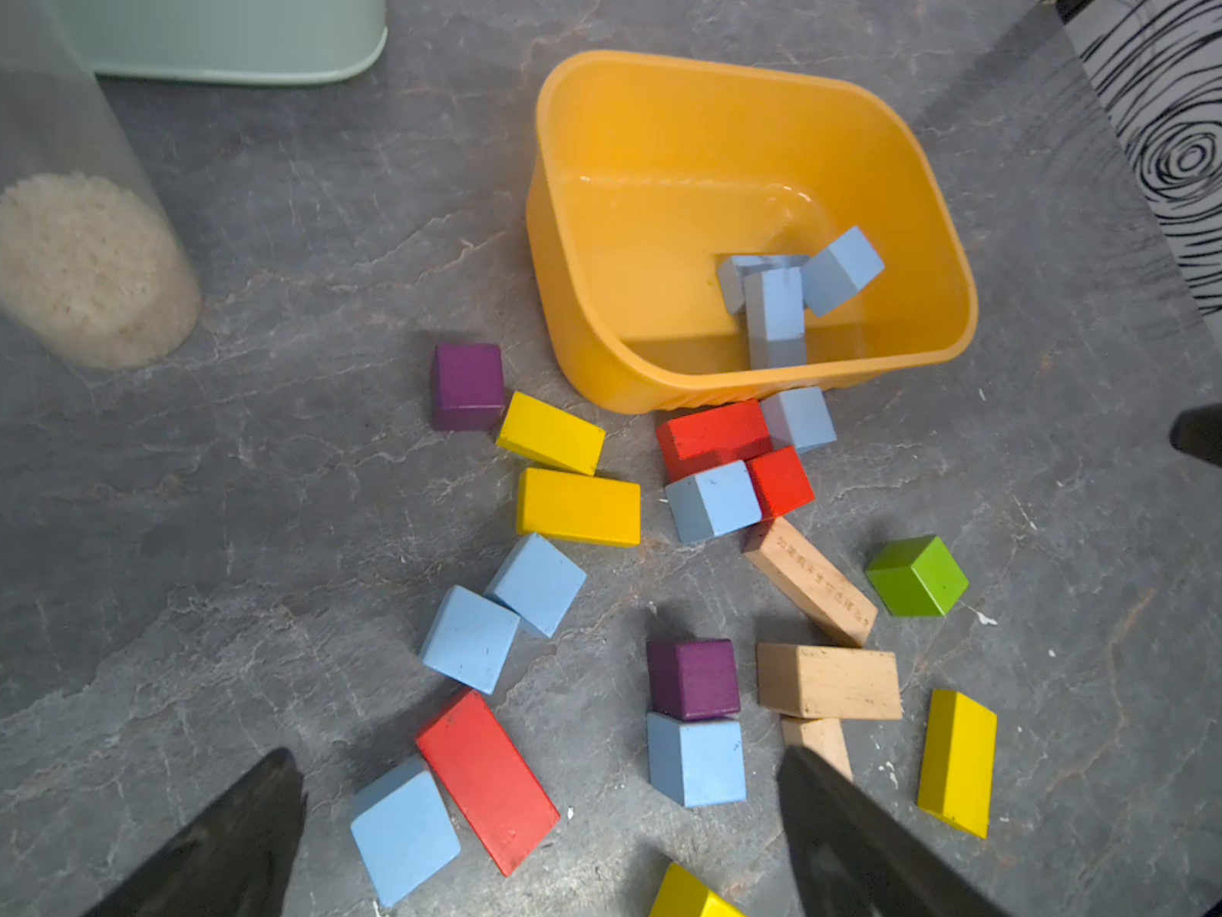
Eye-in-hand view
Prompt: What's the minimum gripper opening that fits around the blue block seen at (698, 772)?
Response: Looks like 4.0 cm.

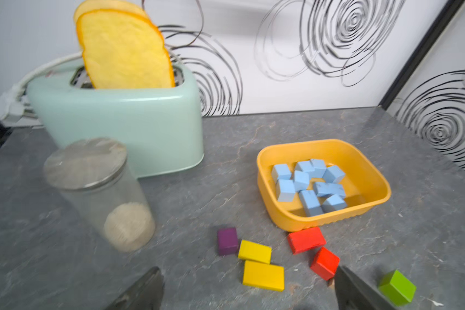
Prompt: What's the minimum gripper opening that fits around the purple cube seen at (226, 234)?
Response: Looks like 3.1 cm.

